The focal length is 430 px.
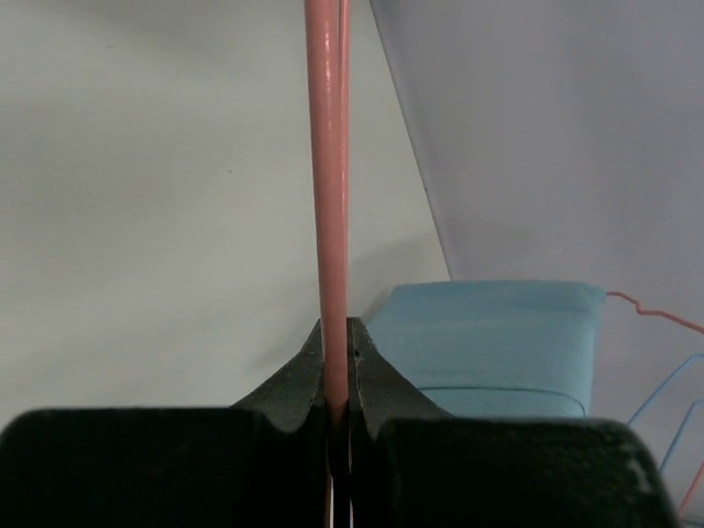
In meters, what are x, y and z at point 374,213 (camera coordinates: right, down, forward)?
(0.032, -0.077, 0.619)

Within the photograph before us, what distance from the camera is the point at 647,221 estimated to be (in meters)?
0.546

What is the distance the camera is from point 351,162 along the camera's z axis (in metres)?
0.600

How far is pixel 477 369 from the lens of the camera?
1.053 ft

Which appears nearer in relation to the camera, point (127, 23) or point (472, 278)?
point (127, 23)

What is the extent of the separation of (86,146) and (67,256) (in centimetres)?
9.7

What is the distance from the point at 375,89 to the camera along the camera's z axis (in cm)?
66.2

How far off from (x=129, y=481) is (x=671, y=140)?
639mm

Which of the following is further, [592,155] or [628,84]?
[592,155]

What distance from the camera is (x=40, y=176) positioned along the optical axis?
0.340 metres

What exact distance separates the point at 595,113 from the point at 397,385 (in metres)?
0.596

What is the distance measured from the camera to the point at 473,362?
332mm

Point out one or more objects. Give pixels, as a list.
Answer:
- pink wire (328, 166)

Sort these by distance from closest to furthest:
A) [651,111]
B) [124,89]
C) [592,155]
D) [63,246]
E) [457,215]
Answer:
[63,246] → [124,89] → [651,111] → [592,155] → [457,215]

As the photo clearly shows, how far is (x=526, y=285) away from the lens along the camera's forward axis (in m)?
0.449

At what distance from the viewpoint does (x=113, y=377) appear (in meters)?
0.357

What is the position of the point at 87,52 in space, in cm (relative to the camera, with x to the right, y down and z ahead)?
(-23.4, -19.1, 37.6)

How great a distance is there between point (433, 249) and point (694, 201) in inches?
13.61
